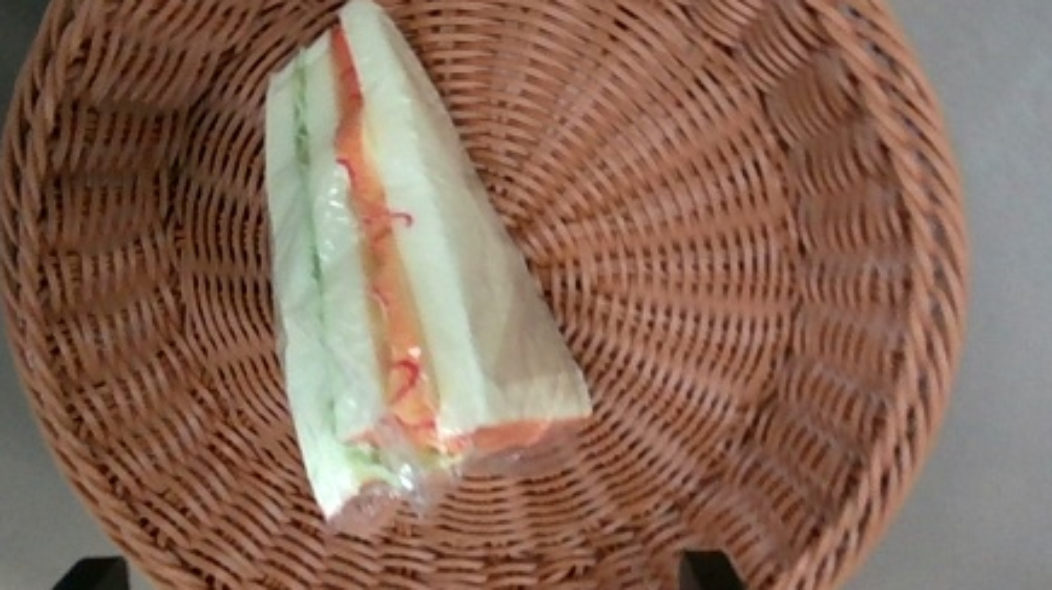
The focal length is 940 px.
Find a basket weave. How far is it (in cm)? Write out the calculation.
Location: (688, 95)
Endpoints: (60, 465), (894, 24)
Apparent size = sqrt((894 - 60)**2 + (465 - 24)**2) = 943 px
Real size ~ 29.2 cm
Depth = focal length * real size / apparent size = 940 * 29.2 / 943 = 29.1 cm
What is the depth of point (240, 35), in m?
0.31
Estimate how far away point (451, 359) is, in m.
0.21
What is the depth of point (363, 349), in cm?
22.0
